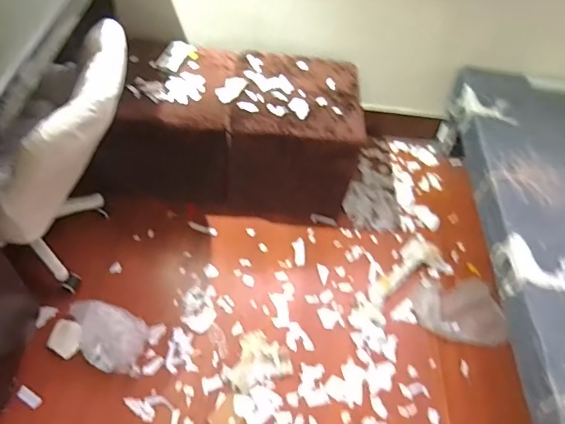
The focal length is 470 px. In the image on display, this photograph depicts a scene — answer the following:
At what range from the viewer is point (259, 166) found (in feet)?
4.88

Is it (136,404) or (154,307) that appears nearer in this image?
(136,404)

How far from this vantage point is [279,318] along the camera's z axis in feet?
4.61

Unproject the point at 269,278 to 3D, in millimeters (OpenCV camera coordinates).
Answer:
(-42, 210, 1479)

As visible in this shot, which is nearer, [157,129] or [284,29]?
[157,129]

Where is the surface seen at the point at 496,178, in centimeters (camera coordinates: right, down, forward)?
(60.9, -9.4, 134.6)

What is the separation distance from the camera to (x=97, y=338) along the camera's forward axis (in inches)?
48.73

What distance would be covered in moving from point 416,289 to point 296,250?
407 mm

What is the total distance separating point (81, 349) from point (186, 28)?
1097mm

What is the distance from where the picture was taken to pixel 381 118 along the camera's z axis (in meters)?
1.97

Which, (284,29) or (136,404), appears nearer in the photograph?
(136,404)

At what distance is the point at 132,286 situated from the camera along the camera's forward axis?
1489mm

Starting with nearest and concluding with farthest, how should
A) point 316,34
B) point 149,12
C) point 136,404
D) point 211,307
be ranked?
point 136,404
point 211,307
point 149,12
point 316,34

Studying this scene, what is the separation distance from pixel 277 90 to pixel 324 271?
1.960 ft

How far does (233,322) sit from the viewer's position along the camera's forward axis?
1.37 meters

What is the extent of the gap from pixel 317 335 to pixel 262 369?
0.20 meters

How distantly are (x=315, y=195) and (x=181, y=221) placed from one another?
1.521 ft

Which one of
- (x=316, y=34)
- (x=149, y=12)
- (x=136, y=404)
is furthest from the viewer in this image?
(x=316, y=34)

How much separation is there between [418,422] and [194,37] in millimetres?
1409

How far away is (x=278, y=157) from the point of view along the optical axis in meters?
1.46

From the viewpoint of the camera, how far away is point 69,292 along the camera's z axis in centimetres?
138.7

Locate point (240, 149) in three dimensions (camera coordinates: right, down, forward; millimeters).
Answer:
(-128, -191, 1436)

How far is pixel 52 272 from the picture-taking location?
133.6 centimetres
